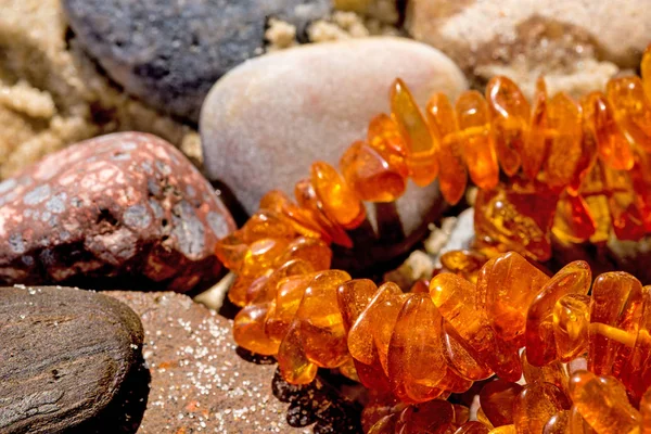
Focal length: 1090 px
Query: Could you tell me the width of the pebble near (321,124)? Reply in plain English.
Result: I'd put it at 3.3 centimetres.
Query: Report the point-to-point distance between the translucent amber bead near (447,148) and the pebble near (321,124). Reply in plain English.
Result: I'd say 1.8 centimetres.
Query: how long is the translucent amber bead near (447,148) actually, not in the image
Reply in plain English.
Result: It measures roughly 1.3 centimetres.
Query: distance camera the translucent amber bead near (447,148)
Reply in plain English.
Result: Maybe 12.9 centimetres.
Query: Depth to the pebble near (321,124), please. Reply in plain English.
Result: Roughly 13.8 centimetres.
